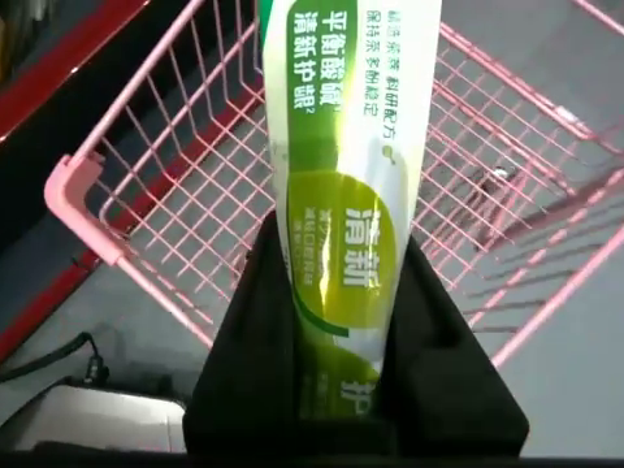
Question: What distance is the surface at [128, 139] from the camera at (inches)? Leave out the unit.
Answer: 38.6

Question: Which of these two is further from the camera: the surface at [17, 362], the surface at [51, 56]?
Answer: surface at [17, 362]

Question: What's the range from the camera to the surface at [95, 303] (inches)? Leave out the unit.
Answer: 40.3

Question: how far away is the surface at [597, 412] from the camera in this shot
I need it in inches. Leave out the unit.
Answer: 39.9

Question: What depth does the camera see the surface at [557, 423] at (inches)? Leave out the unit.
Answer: 39.5

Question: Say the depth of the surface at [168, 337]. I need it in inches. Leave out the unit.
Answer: 40.4

